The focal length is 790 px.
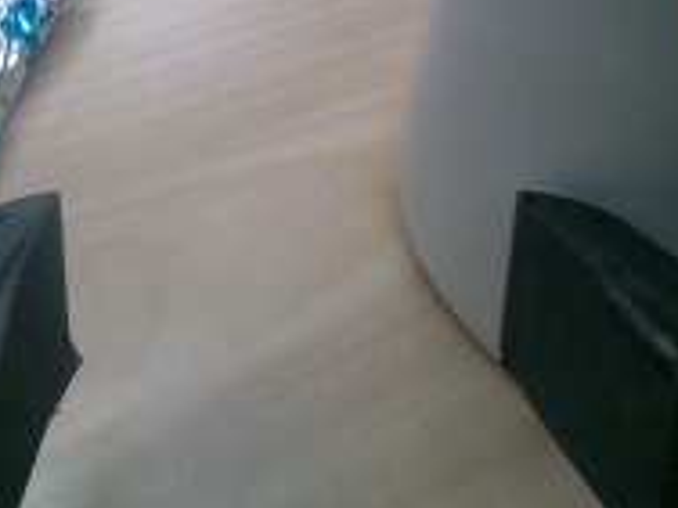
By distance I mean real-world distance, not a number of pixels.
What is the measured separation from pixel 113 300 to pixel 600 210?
88mm

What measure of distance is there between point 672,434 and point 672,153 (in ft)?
0.090

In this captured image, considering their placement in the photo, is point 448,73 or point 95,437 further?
point 95,437

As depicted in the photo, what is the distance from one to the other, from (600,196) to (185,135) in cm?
9.9

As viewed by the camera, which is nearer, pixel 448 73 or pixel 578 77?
pixel 578 77

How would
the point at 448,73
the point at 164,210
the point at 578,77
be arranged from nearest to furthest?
the point at 578,77 < the point at 448,73 < the point at 164,210

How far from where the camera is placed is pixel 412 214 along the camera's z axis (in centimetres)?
15.5

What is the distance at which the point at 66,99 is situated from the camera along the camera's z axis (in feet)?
0.549

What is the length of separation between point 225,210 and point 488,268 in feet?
0.198

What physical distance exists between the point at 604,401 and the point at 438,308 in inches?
2.77

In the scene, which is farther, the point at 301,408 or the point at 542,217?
the point at 301,408

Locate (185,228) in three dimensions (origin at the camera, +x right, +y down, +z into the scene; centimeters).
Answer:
(-3.1, -0.5, 15.4)

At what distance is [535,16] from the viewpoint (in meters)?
0.086

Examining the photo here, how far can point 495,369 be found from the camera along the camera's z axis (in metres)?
0.149

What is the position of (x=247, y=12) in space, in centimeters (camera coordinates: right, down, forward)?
(-2.3, -6.0, 19.0)

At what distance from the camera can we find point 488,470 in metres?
0.139

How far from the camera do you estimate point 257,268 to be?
5.99 inches

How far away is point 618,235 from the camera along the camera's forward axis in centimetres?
8.9

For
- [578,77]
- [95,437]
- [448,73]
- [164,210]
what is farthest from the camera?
[164,210]

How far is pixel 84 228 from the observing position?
0.151 m

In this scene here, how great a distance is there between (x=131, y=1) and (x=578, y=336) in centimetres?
14.4

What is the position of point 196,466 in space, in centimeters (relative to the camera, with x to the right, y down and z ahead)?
(-2.4, 3.5, 13.0)

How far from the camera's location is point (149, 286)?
0.480 ft
